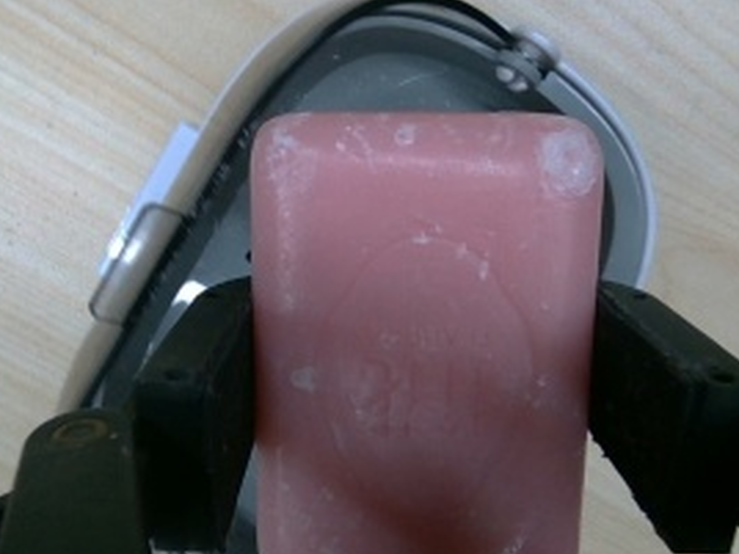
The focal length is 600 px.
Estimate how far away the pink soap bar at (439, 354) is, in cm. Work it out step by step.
True size ≈ 4.7 cm
Edge pixels: (257, 354), (588, 354)
Apparent size = 588 - 257 = 331 px
Depth = focal length · true size / apparent size = 600 · 4.7 / 331 = 8.5 cm
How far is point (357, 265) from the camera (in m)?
0.08
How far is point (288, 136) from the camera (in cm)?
7.9
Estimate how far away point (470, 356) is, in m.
0.08
